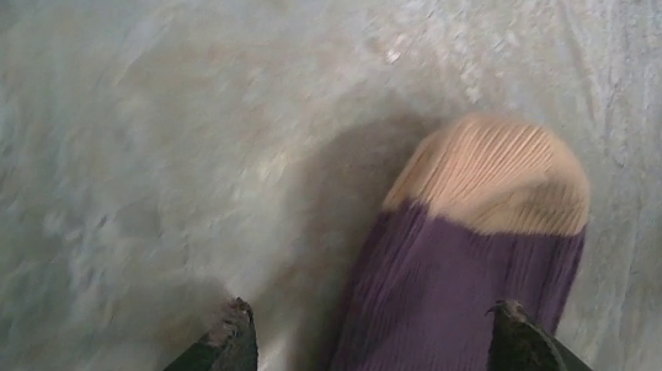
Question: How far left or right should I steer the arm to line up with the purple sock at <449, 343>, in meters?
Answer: right 0.020 m

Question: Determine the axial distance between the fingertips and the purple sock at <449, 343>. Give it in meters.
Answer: about 0.020 m

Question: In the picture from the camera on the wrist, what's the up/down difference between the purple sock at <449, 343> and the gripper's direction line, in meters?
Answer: down 0.025 m

